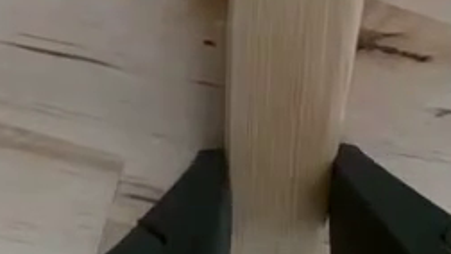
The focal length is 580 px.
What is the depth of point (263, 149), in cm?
10.6
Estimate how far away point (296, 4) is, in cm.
9.7
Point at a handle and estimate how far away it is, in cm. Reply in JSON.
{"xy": [290, 106], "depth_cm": 10.3}
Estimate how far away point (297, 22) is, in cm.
9.8
